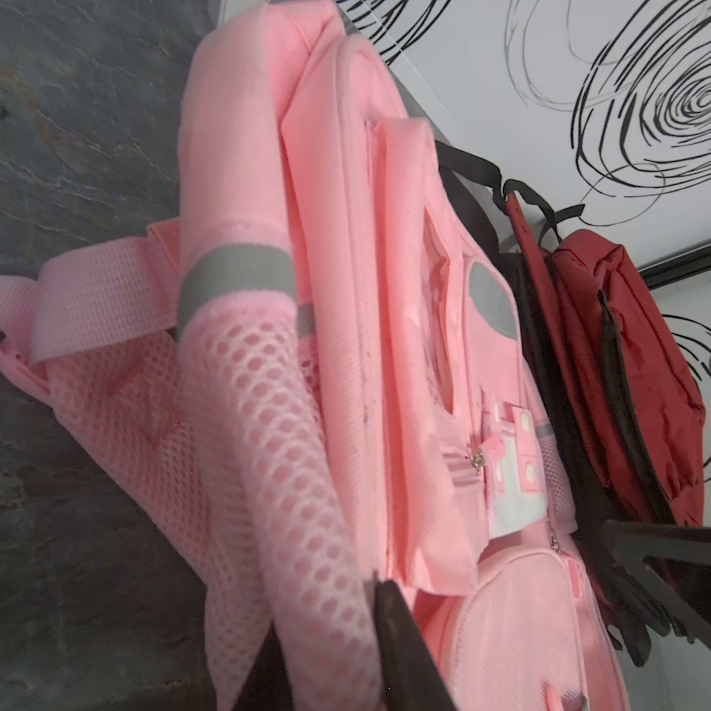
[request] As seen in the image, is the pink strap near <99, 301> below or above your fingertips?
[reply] Above
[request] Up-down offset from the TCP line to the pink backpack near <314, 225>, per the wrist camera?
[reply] 7.1 cm up
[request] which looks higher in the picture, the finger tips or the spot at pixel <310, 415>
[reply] The spot at pixel <310, 415>
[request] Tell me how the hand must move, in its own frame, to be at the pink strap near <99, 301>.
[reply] 7.0 cm left, then 5.1 cm up, then 5.0 cm forward
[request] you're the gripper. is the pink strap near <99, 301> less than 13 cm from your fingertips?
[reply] Yes
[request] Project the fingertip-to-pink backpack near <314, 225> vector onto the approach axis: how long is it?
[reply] 5.0 cm
